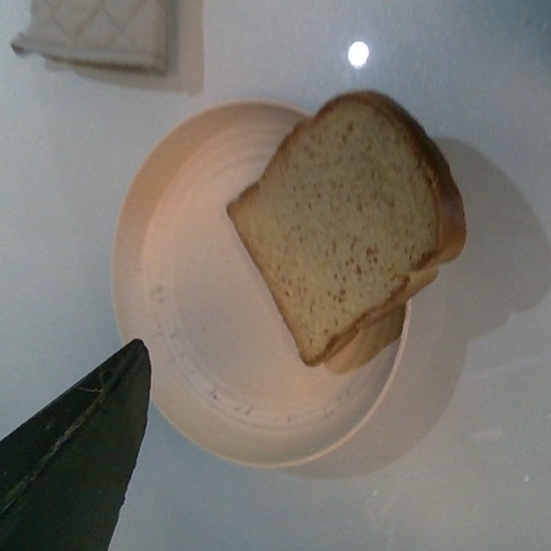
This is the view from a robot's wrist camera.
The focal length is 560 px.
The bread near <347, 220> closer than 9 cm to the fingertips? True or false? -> False
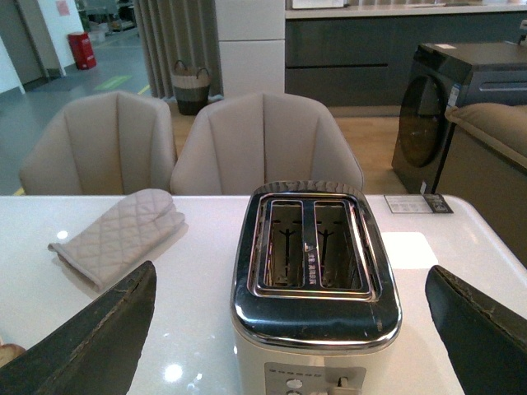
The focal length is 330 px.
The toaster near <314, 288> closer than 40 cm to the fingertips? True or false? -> True
